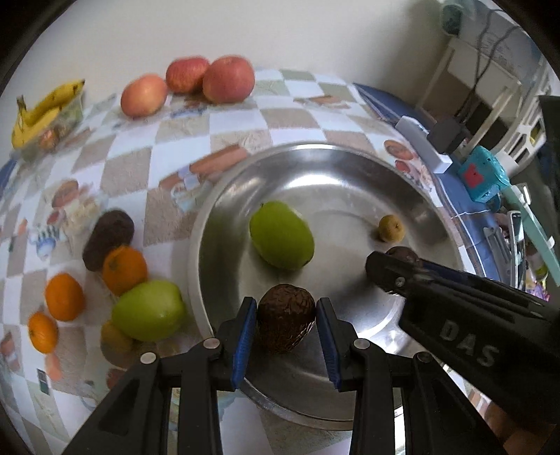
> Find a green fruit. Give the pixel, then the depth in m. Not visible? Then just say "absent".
(282,235), 0.138 m
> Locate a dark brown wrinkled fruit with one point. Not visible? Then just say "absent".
(285,317)
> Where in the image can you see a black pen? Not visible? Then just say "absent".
absent
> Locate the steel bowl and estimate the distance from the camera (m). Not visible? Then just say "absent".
(350,189), 0.206 m
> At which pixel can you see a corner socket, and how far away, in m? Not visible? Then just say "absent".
absent
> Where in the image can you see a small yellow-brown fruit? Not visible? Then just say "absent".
(391,228)
